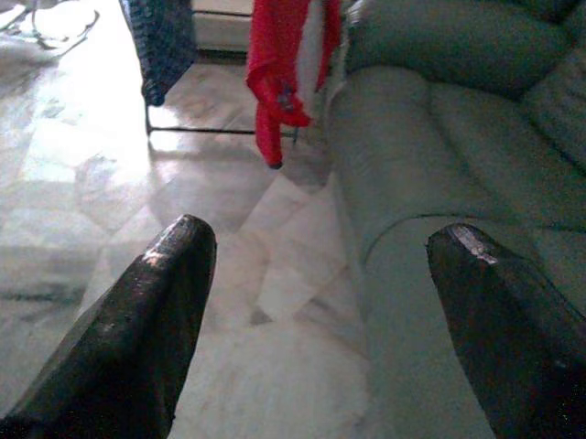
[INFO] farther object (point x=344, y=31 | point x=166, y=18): Point x=344, y=31.
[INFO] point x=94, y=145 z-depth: 52 inches.
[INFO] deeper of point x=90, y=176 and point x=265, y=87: Point x=90, y=176.
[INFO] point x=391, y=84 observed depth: 34 inches.
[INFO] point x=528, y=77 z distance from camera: 38 inches.
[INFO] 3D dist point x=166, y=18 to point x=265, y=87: 10 inches.
